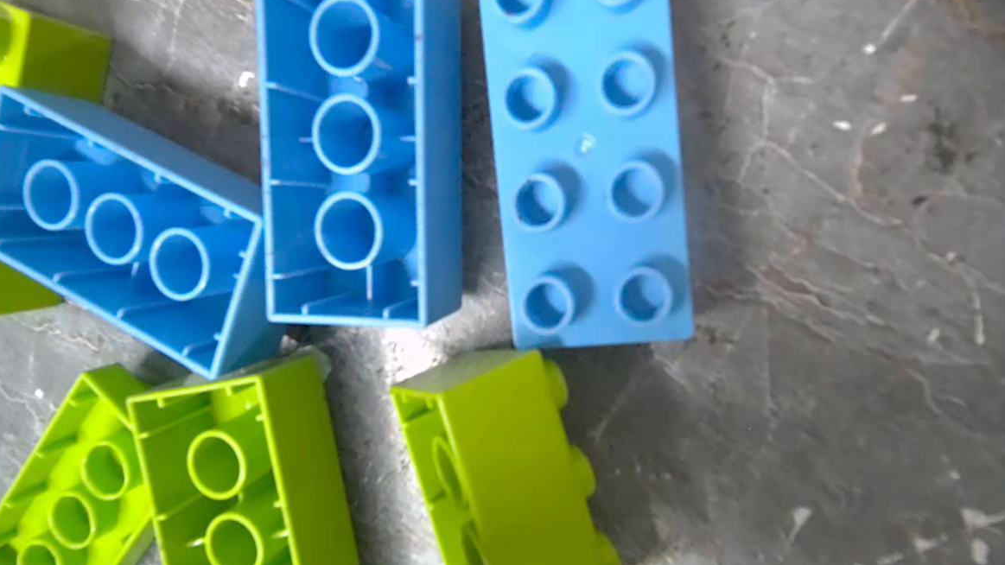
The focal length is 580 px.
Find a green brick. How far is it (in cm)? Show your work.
Pixel: (60, 548)
Edge pixels: (18, 476), (142, 553)
Size in the image = sqrt((142 - 18)^2 + (553 - 476)^2) = 146 px
Actual size ≈ 3.6 cm
Distance = focal length * actual size / size in the image = 580 * 3.6 / 146 = 14.3 cm
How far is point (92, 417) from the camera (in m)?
0.139
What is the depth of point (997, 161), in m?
0.103
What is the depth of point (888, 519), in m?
0.112
